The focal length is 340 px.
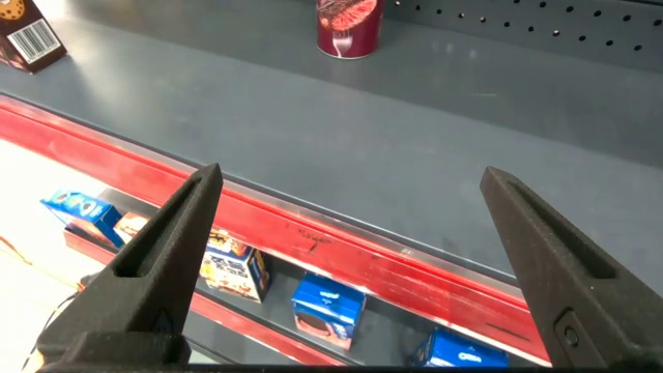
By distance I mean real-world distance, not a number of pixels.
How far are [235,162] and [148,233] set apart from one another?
0.618 feet

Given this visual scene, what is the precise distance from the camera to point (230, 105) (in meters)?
0.312

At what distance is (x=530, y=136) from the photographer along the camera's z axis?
0.302 meters

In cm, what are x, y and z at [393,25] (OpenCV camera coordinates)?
(7.5, -19.4, 40.8)

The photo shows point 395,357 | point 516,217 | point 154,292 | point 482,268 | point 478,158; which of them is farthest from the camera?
point 395,357

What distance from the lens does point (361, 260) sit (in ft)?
0.775

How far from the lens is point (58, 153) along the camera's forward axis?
0.976ft

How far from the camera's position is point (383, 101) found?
1.062 feet

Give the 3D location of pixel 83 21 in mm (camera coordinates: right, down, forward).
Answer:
(-289, -194, 396)

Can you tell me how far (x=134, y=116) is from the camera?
11.71 inches

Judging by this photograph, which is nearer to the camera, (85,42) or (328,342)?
(85,42)

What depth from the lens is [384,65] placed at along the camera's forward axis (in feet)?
1.175

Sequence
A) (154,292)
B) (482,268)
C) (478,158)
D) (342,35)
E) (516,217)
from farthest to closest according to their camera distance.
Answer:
1. (342,35)
2. (478,158)
3. (482,268)
4. (516,217)
5. (154,292)

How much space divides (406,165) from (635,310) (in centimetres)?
20.9

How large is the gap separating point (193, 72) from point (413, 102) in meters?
0.220

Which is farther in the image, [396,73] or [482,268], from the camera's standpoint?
[396,73]

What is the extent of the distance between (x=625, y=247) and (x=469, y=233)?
0.348 feet

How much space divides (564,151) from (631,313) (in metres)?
0.266

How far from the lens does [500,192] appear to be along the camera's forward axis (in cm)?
11.4

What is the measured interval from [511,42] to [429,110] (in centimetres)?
16.5

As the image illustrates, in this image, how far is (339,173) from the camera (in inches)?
10.55

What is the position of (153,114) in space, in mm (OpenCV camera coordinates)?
(-156, -64, 301)

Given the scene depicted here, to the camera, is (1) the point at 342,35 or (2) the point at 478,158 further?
(1) the point at 342,35
